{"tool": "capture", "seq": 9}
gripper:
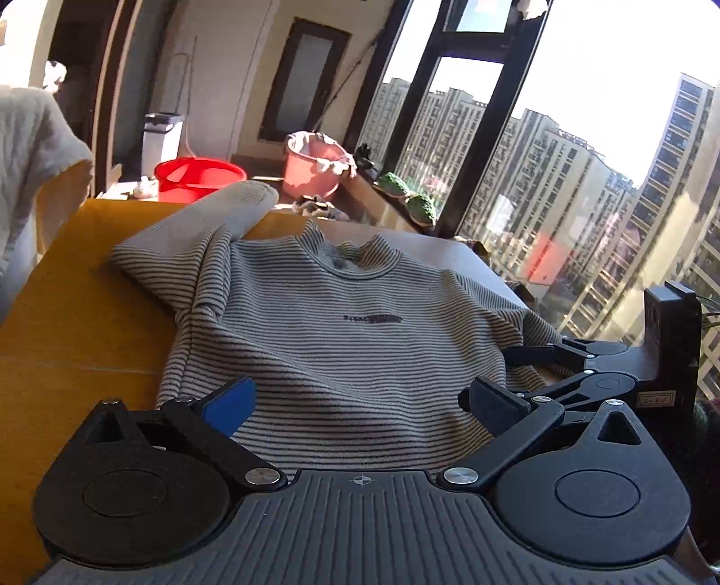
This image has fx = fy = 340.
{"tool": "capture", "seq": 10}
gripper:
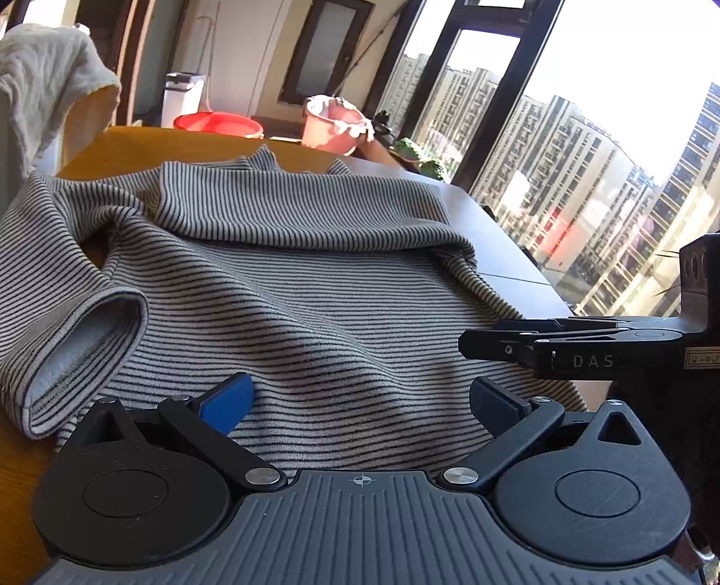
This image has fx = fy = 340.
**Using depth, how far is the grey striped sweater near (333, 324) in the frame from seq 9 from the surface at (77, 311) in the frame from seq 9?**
Roughly 203 millimeters.

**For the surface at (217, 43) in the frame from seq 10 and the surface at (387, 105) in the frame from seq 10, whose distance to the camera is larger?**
The surface at (387, 105) in the frame from seq 10.

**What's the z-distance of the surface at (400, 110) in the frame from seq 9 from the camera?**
Roughly 1726 millimeters.

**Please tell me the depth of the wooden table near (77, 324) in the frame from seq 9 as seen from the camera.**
Roughly 175 millimeters.

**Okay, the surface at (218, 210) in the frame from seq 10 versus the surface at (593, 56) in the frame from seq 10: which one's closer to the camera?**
The surface at (218, 210) in the frame from seq 10.

